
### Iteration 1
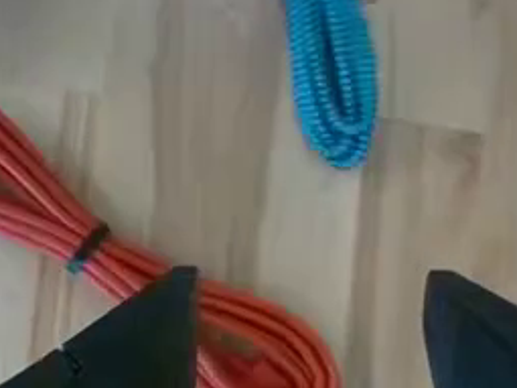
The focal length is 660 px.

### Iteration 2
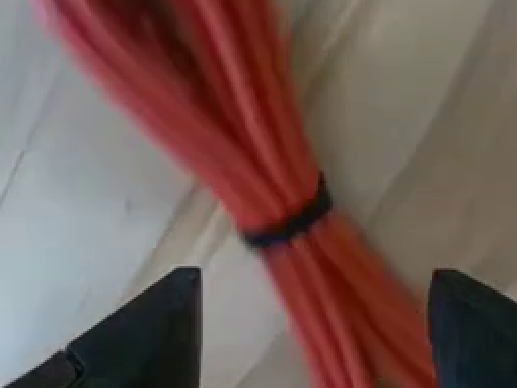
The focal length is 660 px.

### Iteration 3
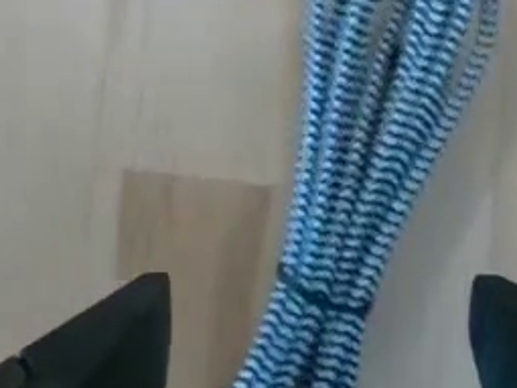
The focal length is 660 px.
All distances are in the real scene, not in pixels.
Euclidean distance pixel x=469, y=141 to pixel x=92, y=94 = 0.083 metres
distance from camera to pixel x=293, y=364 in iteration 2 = 0.133 metres
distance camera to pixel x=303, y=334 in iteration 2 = 0.124 metres
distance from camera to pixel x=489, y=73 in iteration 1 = 0.235 metres
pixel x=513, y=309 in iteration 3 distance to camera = 0.089 metres
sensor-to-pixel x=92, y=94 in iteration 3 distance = 0.129 metres
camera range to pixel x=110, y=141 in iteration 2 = 0.116 metres
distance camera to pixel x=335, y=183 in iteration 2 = 0.121 metres
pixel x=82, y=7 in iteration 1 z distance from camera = 0.211 metres
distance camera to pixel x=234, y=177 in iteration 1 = 0.213 metres
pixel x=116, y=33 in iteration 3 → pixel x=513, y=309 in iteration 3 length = 0.089 metres
